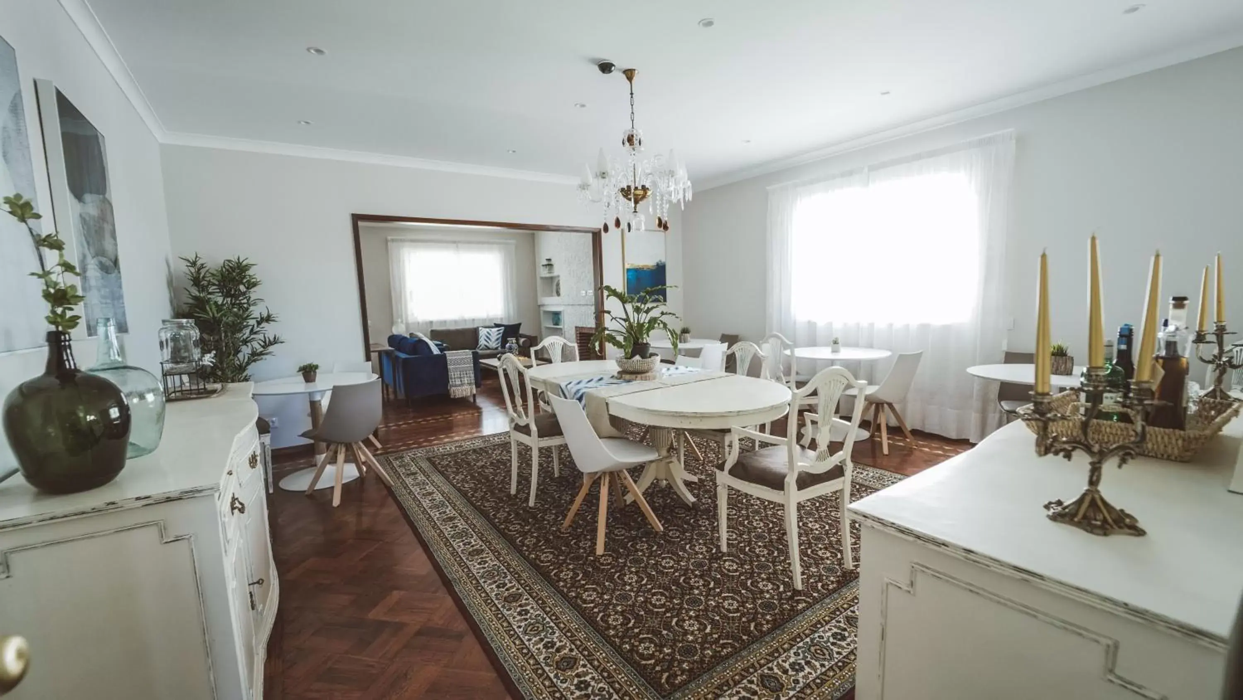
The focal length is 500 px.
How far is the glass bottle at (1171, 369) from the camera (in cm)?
114.6
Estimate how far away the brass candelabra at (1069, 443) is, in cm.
82.8
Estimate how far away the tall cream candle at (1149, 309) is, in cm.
81.8
